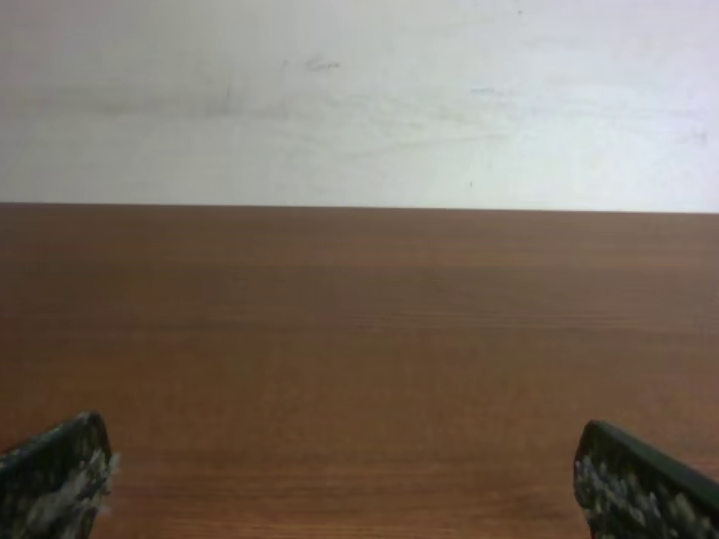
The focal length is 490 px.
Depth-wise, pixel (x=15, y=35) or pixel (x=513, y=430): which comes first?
pixel (x=513, y=430)
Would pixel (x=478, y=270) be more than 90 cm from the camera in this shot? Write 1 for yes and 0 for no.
0
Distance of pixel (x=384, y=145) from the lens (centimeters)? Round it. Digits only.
59
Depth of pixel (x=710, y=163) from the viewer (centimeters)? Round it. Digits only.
60
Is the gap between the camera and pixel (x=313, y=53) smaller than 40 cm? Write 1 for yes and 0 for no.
0
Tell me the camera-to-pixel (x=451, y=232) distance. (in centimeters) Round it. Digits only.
57
